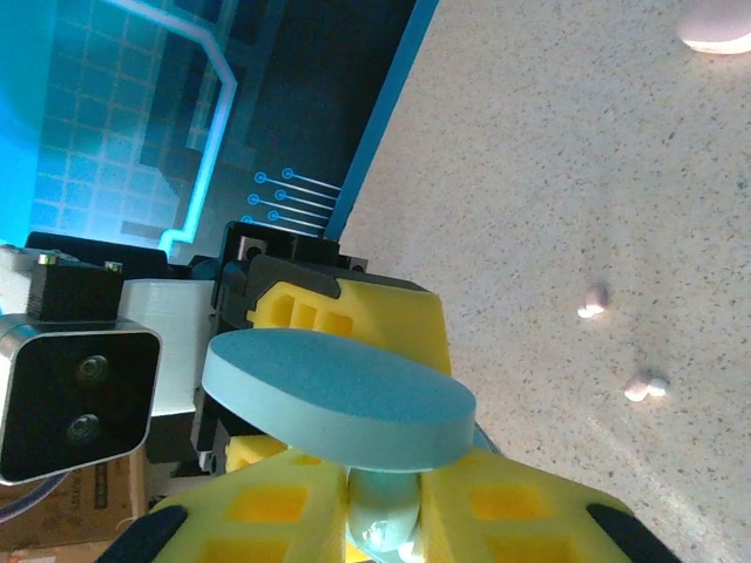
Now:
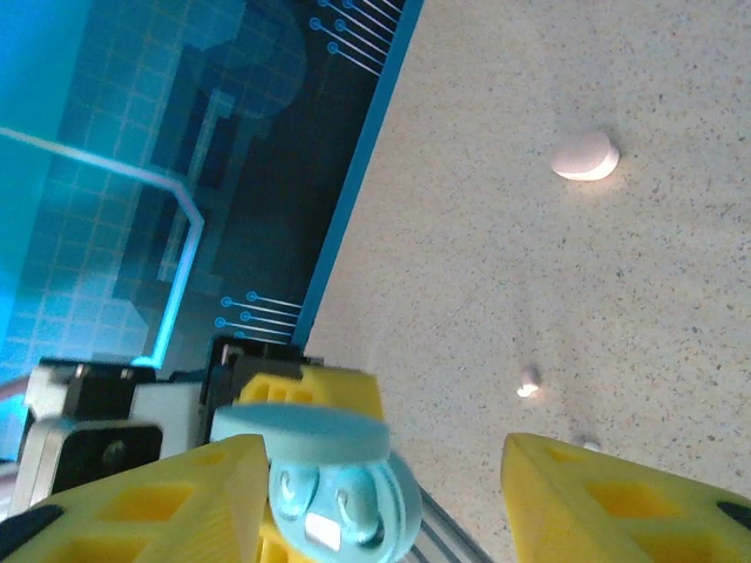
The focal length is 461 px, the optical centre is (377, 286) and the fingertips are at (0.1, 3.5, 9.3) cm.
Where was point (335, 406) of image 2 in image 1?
[385, 347]
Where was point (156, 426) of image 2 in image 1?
[151, 333]
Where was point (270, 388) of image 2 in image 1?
[295, 303]
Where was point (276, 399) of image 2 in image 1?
[302, 323]
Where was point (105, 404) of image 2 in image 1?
[81, 302]
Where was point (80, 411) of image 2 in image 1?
[46, 310]
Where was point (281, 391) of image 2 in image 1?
[309, 308]
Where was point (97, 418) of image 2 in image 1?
[71, 319]
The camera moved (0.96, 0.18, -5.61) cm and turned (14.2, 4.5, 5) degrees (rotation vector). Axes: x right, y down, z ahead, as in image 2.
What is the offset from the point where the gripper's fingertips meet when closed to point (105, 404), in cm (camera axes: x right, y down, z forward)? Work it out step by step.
Match in image 1: (81, 302)
Lens distortion: small
Without the rotation = (81, 302) rotated by (-14.2, -4.5, -5) degrees = (18, 455)
Parallax in x = 18 - 105 = -87 px
Pixels from centre = 18 - 377 = -359 px
Depth = (focal length * move right - pixels from centre * move ahead) / parallax = (461 * 0.96 - (-359) * (-5.61)) / (-87) = (442.56 - 2013.99) / (-87) = -1571.43 / (-87) = 18.1 cm
Right of the camera ≈ -10.9 cm
Down from the camera ≈ 4.7 cm
From the fingertips = (right, down, depth) - fingertips = (-10.9, 4.7, 18.1) - (0.1, 3.5, 9.3) = (-11.0, 1.2, 8.8) cm
Would closing now pinch that exact spot? no
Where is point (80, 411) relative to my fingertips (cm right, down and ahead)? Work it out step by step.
Match in image 1: (46, 310)
Lens distortion: small
Without the rotation = (46, 310) rotated by (-14.2, -4.5, -5) degrees = (-24, 469)
Parallax in x = -24 - 80 = -104 px
Pixels from centre = -24 - 377 = -401 px
Depth = (focal length * move right - pixels from centre * move ahead) / parallax = (461 * 0.96 - (-401) * (-5.61)) / (-104) = (442.56 - 2249.61) / (-104) = -1807.05 / (-104) = 17.4 cm
Right of the camera ≈ -11.4 cm
Down from the camera ≈ 4.8 cm
From the fingertips = (right, down, depth) - fingertips = (-11.4, 4.8, 17.4) - (0.1, 3.5, 9.3) = (-11.5, 1.3, 8.1) cm
Would closing now pinch that exact spot? no
